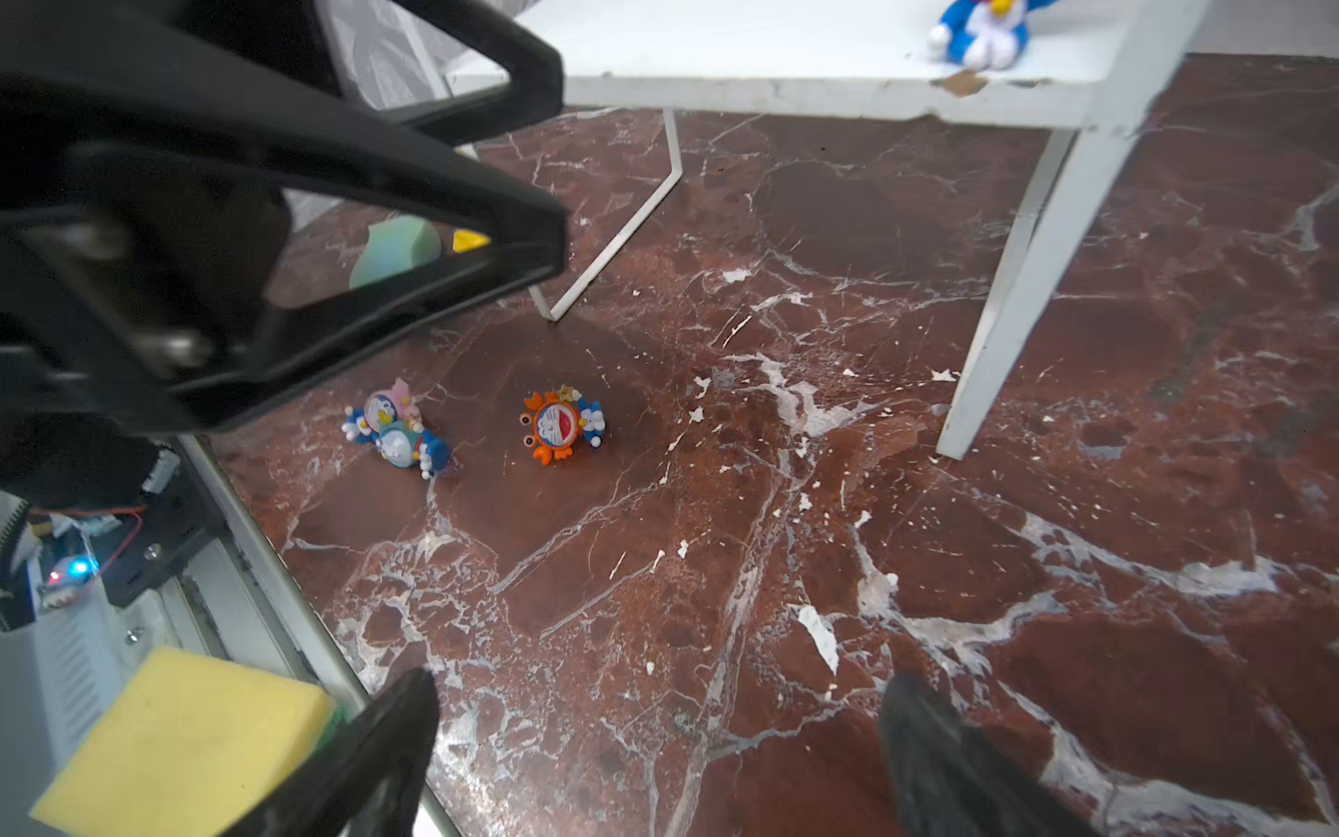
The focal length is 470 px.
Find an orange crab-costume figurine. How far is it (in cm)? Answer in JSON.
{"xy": [560, 416], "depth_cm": 28.4}
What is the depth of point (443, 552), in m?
0.278
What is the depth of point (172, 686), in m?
0.237
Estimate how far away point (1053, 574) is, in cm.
20.5
